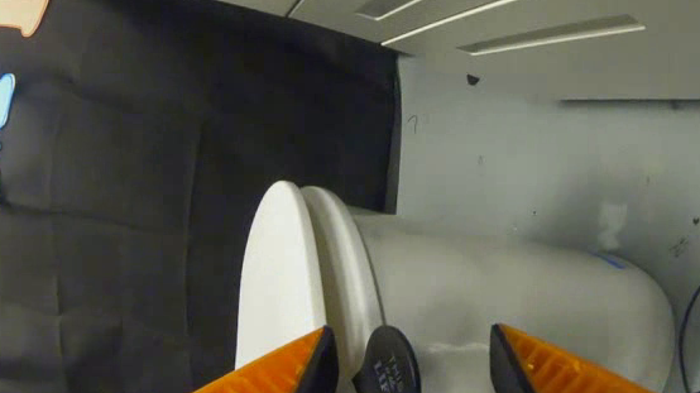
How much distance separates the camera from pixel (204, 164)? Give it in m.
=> Approx. 0.900 meters
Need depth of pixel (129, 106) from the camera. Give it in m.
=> Approx. 0.836 meters
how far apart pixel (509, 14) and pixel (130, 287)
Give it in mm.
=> Approx. 941 millimeters
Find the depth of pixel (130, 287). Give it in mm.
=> Approx. 840 millimeters
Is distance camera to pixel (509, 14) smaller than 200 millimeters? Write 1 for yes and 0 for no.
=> 0
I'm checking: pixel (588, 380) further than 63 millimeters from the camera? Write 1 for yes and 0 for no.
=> 1
